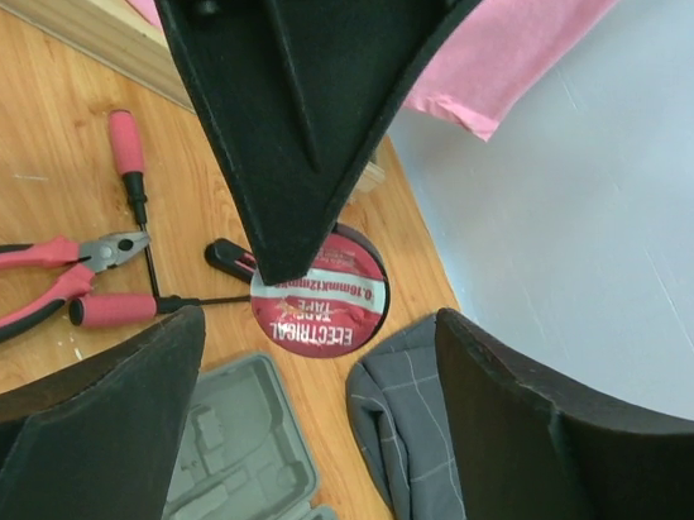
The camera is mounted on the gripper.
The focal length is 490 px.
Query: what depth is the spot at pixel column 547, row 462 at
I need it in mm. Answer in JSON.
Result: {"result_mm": 72}
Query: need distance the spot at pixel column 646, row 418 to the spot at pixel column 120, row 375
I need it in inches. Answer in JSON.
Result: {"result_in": 3.5}
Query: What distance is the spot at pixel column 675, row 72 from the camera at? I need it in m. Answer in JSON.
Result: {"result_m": 0.517}
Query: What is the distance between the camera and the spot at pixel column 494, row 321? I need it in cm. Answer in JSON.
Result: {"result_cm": 68.0}
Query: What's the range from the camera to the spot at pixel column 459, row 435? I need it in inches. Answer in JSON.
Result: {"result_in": 4.8}
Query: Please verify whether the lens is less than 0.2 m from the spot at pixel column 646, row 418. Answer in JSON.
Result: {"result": true}
